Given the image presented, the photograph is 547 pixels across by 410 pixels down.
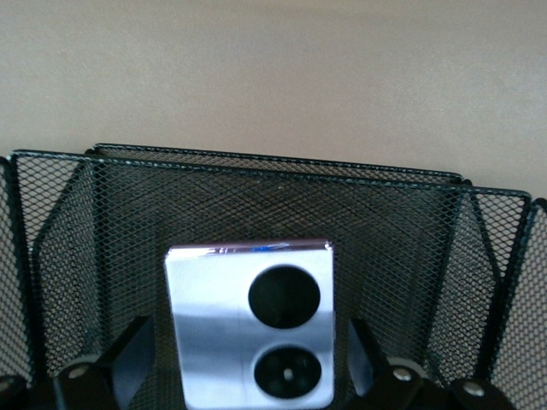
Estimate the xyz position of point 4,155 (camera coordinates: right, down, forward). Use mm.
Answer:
(-176, -33, 213)

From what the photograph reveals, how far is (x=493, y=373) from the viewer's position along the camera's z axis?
0.566ft

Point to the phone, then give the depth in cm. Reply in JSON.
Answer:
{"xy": [253, 330], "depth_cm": 13.6}

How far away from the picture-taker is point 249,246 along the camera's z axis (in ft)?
0.43

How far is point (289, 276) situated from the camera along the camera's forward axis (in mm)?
131

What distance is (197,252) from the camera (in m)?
0.13

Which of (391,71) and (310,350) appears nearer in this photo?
(310,350)

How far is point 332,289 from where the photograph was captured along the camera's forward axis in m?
0.13

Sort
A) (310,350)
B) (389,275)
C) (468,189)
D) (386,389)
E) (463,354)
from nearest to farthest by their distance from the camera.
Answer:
(386,389) → (310,350) → (468,189) → (463,354) → (389,275)

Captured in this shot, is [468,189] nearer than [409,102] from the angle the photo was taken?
Yes

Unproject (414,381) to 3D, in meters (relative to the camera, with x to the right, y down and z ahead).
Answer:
(0.043, 0.054, 0.101)

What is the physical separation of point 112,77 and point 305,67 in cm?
11.9

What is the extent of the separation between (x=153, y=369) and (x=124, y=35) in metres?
0.23

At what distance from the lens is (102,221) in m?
0.22

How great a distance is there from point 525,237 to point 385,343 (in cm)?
13.1

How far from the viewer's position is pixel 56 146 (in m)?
0.21

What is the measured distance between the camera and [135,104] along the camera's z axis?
206mm

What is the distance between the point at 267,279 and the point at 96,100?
0.16 metres
